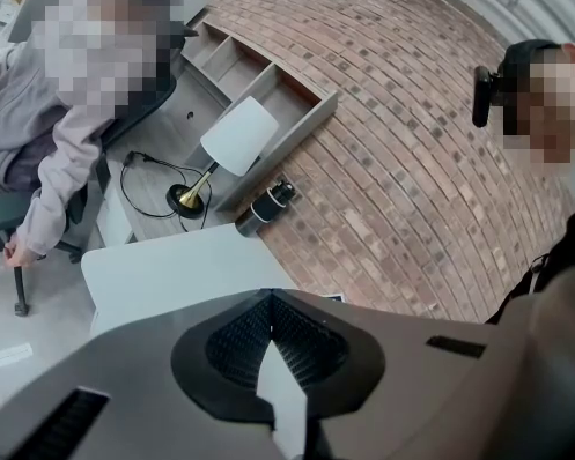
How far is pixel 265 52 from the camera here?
451 mm

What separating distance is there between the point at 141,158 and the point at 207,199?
278mm

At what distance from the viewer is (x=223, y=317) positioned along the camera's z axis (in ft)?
0.240

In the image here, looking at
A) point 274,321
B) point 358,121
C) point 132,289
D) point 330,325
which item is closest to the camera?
point 330,325

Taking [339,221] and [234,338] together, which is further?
[339,221]

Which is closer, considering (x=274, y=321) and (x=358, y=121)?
(x=274, y=321)

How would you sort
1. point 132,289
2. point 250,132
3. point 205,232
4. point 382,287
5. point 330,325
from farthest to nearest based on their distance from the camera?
point 382,287, point 205,232, point 250,132, point 132,289, point 330,325

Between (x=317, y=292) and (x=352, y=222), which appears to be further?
(x=317, y=292)

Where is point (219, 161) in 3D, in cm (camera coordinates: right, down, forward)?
(-16.3, -16.3, 37.6)

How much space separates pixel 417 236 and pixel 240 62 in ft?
3.564

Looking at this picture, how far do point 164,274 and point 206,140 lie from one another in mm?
322

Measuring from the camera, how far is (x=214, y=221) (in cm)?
58.3

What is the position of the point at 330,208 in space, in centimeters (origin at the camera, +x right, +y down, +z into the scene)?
(16.1, -7.8, 64.4)

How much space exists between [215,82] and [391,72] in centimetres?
72.1

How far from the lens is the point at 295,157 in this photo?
2.123ft

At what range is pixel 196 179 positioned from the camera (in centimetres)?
62.3

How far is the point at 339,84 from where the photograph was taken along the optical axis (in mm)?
549

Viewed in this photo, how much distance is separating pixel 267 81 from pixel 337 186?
1.599 ft

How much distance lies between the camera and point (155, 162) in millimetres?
480

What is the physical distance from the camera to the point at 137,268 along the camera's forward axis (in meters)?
0.265

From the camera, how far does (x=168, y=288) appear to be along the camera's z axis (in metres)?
0.301

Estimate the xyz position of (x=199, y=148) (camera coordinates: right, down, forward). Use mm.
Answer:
(-352, -323, 599)

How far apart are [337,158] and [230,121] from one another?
41.1cm
